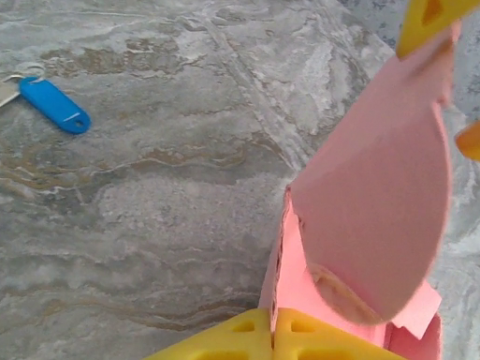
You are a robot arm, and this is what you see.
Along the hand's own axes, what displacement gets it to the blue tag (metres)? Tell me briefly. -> 0.148 m left, 0.028 m up and 0.169 m forward, gripper frame.
